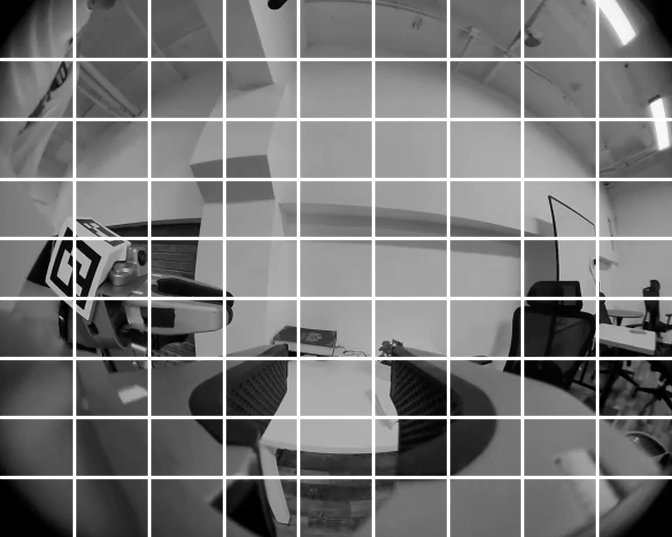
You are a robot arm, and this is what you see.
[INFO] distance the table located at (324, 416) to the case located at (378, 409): 15 centimeters
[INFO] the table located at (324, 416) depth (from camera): 39 centimeters
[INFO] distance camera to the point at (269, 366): 8 centimeters
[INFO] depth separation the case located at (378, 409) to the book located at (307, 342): 31 centimeters
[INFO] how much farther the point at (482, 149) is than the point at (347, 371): 10 centimeters
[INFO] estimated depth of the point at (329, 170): 75 centimeters
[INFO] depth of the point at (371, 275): 89 centimeters
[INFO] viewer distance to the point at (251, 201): 72 centimeters
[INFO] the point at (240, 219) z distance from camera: 72 centimeters
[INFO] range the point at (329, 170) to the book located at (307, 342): 79 centimeters
